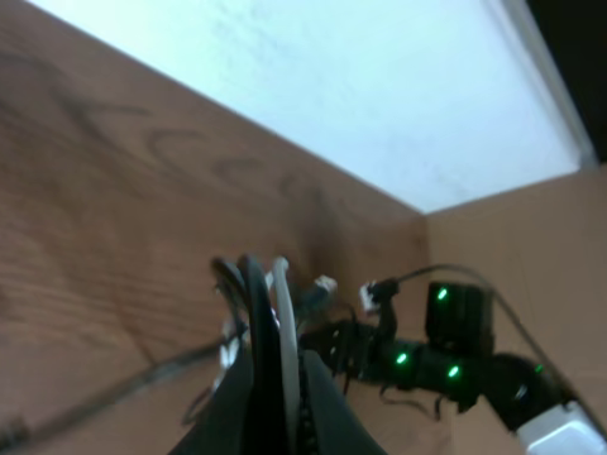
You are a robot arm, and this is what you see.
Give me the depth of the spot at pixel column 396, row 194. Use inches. ~38.8 in
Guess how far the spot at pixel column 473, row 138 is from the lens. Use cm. ~75.7 cm
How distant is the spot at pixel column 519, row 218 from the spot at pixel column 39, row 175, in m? ~0.940 m
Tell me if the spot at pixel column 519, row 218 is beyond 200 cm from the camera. no
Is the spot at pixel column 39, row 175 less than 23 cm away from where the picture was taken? no
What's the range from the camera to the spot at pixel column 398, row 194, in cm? ~98.6 cm
